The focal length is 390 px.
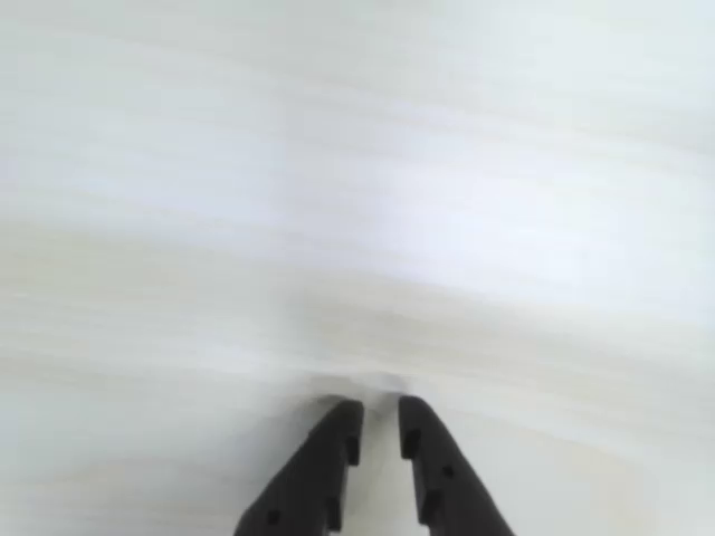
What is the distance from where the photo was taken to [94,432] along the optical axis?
0.403 feet

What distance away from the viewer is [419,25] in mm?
121

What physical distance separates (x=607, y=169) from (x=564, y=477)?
10.0cm

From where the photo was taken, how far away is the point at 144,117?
12.0 centimetres

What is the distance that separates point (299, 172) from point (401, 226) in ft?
0.118

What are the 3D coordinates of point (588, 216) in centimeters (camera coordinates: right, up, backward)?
(8.3, 2.4, -12.3)

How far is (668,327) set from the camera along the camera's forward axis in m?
0.125

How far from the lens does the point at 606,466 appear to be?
0.422ft

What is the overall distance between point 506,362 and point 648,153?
0.081 m

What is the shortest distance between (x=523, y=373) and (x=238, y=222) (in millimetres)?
103

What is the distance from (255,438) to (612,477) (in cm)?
11.8

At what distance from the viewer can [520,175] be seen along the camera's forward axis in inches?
4.82

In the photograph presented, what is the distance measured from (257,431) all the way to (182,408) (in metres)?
0.025

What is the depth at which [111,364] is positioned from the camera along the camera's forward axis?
122 mm

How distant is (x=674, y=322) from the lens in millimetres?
125

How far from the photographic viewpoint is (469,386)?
0.409 ft

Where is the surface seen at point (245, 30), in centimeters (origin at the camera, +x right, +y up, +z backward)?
(-2.5, 8.1, -12.0)

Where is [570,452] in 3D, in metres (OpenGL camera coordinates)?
(0.079, -0.052, -0.126)
